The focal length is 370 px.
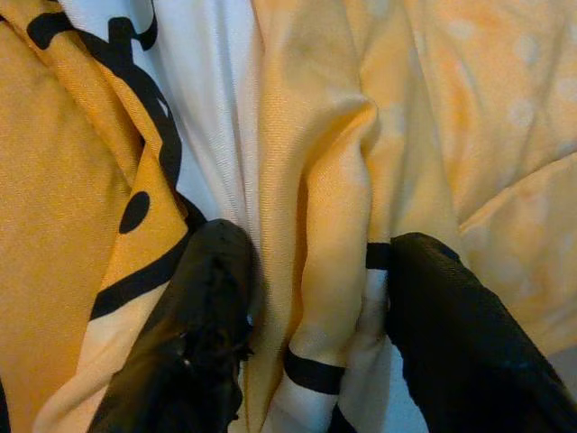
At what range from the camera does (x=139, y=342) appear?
0.06 m

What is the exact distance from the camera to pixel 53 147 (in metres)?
0.09

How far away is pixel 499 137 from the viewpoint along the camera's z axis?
125 mm

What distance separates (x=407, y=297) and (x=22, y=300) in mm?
91

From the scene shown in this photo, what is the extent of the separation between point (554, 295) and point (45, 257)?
162 mm

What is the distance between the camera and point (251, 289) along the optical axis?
90mm

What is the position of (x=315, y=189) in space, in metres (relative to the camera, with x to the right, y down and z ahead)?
(0.007, -0.006, 0.087)

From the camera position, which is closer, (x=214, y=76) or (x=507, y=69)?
(x=214, y=76)

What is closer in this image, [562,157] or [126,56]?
[126,56]

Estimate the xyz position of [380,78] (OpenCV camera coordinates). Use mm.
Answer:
(27, -39, 106)

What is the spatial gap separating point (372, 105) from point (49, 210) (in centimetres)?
8.6

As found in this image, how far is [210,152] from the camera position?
96mm

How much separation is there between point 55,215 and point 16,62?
38 millimetres

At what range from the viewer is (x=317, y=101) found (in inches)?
3.45

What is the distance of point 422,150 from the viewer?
110mm

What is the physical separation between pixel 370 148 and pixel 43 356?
0.10 m

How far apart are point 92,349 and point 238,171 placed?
54 millimetres

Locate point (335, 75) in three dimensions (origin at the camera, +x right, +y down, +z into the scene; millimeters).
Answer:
(13, -36, 96)

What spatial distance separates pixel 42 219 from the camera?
0.293 ft

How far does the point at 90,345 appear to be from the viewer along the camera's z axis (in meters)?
0.08
